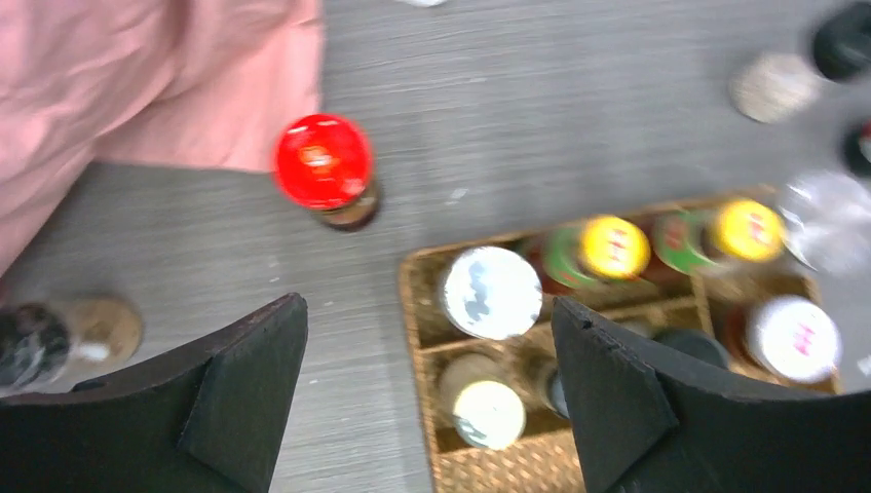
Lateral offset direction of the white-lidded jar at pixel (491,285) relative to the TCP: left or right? Right
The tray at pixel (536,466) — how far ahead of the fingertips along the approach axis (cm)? ~2.7cm
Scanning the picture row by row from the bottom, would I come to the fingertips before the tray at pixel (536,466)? No
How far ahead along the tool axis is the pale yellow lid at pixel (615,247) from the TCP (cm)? ~7.5cm
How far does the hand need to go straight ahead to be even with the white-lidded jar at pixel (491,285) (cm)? ~7.9cm
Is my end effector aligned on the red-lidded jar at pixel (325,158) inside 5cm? No
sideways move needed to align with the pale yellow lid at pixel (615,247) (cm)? Right by 10.1cm
